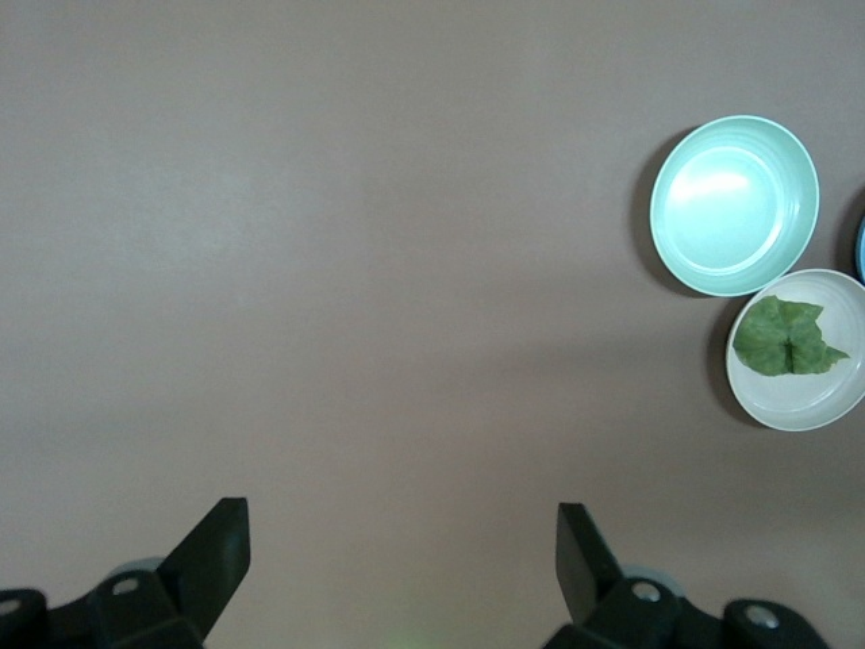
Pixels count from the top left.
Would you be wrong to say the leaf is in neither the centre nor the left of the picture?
no
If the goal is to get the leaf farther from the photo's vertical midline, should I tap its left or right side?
left
